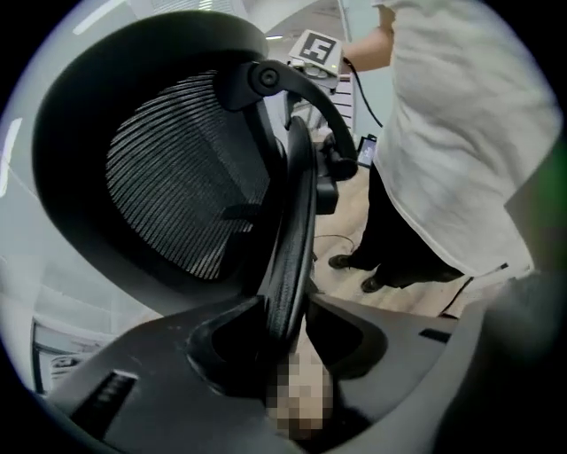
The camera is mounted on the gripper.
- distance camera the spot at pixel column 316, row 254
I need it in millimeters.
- Relative to the camera, the spot at pixel column 316, row 254 sits at a depth of 1209 millimeters.
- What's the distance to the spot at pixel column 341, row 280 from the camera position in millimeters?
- The range from the camera to the spot at pixel column 341, row 280 is 1042 millimeters.
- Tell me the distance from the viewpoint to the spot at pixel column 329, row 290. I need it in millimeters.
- The scene depth at the spot at pixel column 329, row 290 is 1027 millimeters.
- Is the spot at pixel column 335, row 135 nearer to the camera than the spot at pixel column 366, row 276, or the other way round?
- Comparing the spot at pixel column 366, row 276 and the spot at pixel column 335, row 135, the smaller distance from the camera belongs to the spot at pixel column 335, row 135.
